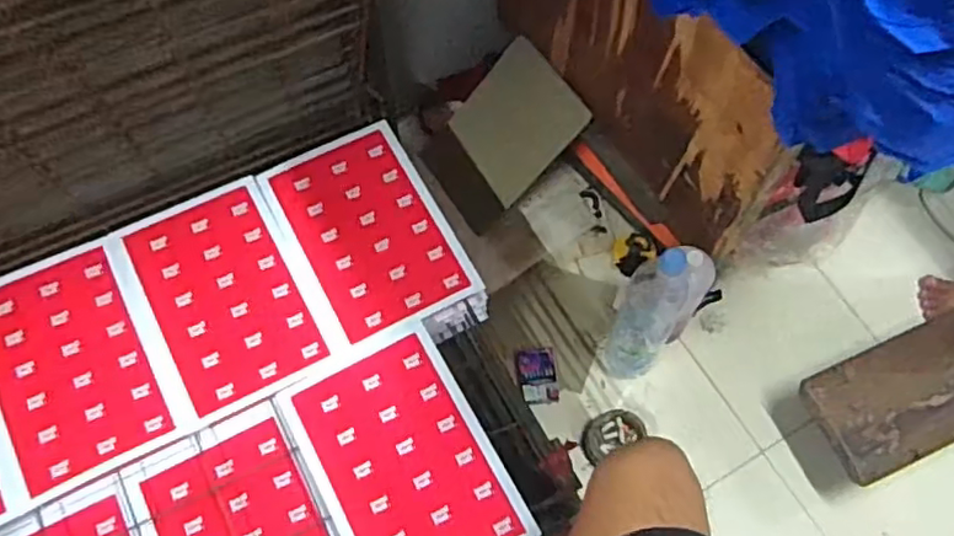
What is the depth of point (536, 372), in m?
1.181
